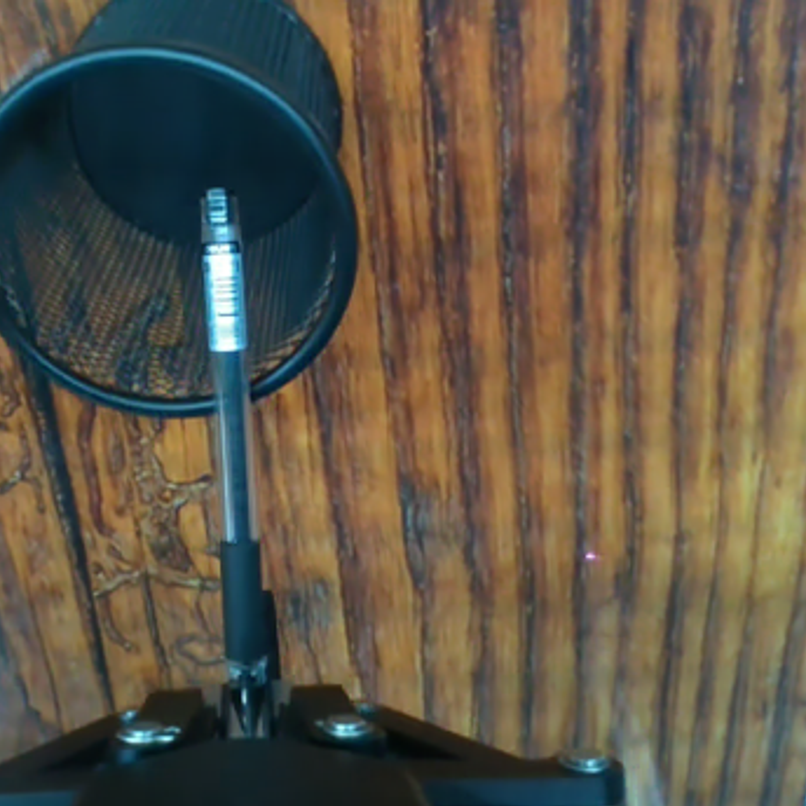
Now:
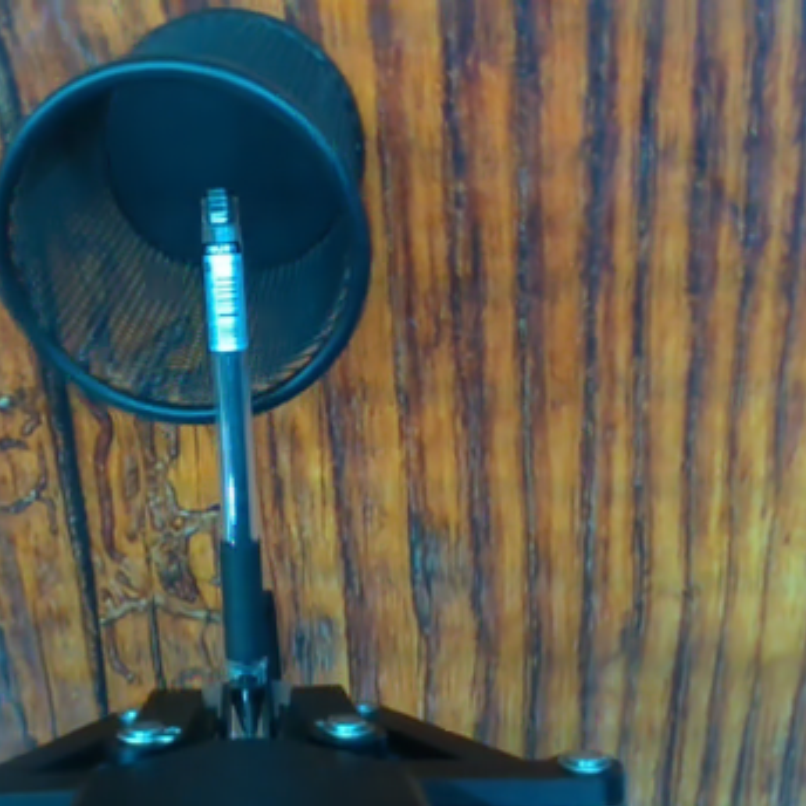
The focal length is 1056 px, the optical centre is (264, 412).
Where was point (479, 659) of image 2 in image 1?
[474, 610]
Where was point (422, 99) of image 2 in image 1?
[400, 59]
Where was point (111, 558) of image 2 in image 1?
[101, 533]
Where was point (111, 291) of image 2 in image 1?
[86, 268]
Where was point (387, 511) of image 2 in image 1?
[377, 474]
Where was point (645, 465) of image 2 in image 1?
[635, 416]
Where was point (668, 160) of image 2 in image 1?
[654, 112]
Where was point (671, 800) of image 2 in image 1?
[664, 733]
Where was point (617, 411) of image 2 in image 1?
[606, 365]
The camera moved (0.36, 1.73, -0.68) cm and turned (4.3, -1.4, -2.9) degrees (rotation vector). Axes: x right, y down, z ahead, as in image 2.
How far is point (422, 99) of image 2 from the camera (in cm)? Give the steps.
Same point in image 1: (400, 59)
Lens distortion: small
Corrected for the turn = (400, 59) rotated by (-4.3, 1.4, 2.9) degrees = (439, 152)
Disparity in y = 152 - 99 = 53 px
Pixels from centre = 152 - 412 = -260 px
Depth = (focal length * move down - pixels from centre * move ahead) / disparity = (1056 * 1.73 - (-260) * (-0.68)) / 53 = (1826.88 - 176.8) / 53 = 1650.08 / 53 = 31.1 cm
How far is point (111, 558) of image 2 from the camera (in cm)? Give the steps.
Same point in image 1: (101, 533)
Lens distortion: small
Corrected for the turn = (101, 533) rotated by (-4.3, 1.4, 2.9) degrees = (118, 606)
Disparity in y = 606 - 558 = 48 px
Pixels from centre = 606 - 412 = 194 px
Depth = (focal length * move down - pixels from centre * move ahead) / disparity = (1056 * 1.73 - 194 * (-0.68)) / 48 = (1826.88 - (-131.92)) / 48 = 1958.8 / 48 = 40.8 cm
